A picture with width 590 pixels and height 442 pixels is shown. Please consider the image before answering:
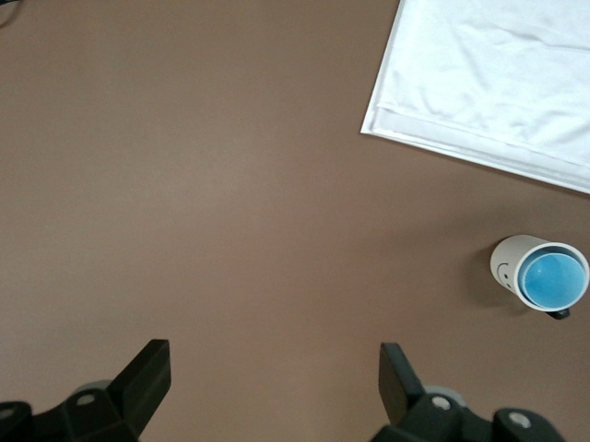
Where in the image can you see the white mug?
(508, 265)

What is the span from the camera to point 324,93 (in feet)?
1.79

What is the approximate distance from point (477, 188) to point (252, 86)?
380mm

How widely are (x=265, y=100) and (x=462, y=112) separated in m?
0.30

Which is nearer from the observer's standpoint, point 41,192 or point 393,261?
point 393,261

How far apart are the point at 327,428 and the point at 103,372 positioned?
1.373 feet

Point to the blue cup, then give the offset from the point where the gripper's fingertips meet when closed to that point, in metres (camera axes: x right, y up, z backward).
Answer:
[553, 280], offset (0.360, -0.014, -0.319)

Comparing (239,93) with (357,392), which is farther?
(357,392)

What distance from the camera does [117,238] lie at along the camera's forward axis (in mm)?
609

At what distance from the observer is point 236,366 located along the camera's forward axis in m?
0.62

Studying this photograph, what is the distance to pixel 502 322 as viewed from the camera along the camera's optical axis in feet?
1.87

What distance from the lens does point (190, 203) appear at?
589mm

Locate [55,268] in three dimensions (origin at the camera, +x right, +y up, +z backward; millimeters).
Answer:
(-429, -77, -627)

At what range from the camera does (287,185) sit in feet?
1.87

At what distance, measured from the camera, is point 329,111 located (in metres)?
0.55

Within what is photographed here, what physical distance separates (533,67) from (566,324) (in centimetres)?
39.9

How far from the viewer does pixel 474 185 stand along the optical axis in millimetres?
544

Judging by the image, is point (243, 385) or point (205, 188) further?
point (243, 385)

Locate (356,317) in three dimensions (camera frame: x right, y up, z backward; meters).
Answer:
(0.097, -0.153, -0.591)
